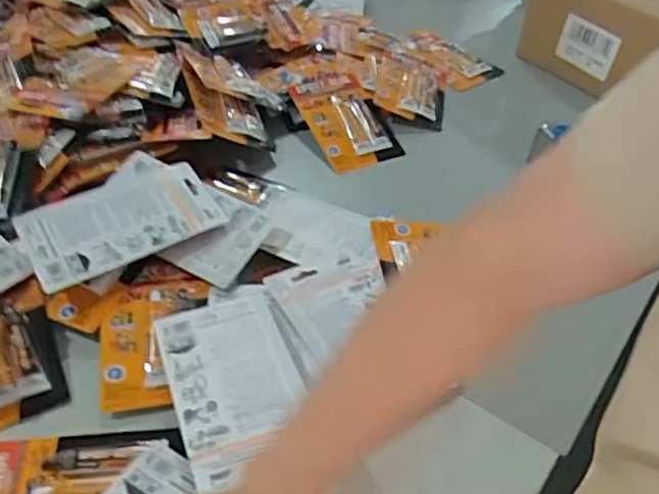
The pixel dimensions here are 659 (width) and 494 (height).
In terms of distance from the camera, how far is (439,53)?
1.06 metres

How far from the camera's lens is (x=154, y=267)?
0.68 meters

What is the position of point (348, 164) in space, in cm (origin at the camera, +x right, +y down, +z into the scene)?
(2.5, -10.8, 85.7)

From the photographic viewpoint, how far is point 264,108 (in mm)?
893

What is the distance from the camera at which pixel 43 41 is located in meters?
0.90

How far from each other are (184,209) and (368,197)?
0.23 meters

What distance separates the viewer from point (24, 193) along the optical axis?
0.72m

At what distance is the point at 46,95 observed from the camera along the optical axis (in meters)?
0.77

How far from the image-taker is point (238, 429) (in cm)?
53.4

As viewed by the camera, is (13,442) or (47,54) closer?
(13,442)

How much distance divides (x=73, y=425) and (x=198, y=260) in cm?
20.0

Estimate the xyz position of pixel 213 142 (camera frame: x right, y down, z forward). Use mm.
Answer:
(-144, -130, 807)

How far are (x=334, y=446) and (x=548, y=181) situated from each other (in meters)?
0.20

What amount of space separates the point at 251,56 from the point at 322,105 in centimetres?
16.8

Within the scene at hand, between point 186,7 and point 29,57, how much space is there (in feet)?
0.86

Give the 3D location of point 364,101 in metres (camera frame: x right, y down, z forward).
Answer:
(0.048, -0.202, 0.903)

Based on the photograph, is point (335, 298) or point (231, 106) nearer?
point (335, 298)

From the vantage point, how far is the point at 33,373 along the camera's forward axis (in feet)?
1.95

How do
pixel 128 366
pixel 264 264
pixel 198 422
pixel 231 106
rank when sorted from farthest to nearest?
pixel 231 106 → pixel 264 264 → pixel 128 366 → pixel 198 422

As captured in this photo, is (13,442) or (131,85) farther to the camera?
(131,85)

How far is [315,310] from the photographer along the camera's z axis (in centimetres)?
65.4

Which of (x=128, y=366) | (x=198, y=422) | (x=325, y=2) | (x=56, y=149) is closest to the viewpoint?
(x=198, y=422)

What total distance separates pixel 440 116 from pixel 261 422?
1.843ft
